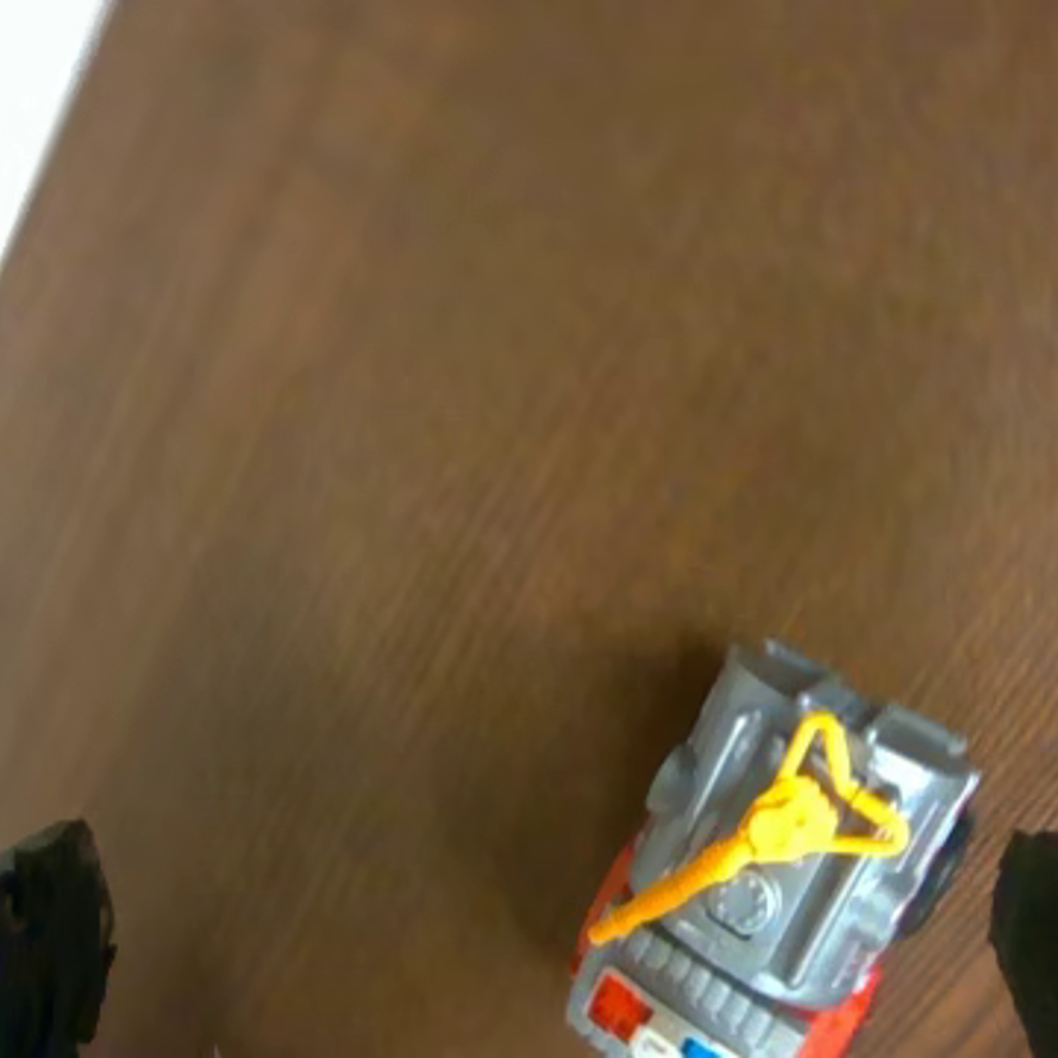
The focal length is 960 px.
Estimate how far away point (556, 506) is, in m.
0.27
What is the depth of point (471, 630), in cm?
27.5
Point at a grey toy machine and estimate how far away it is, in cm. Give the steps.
Position in the image: (736, 980)
Opposite edges: (645, 826), (887, 947)
Apparent size = √((887 - 645)² + (947 - 826)²) = 271 px
True size ≈ 4.7 cm
Distance from the camera = focal length · true size / apparent size = 960 · 4.7 / 271 = 16.6 cm
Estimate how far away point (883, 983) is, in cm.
22.4
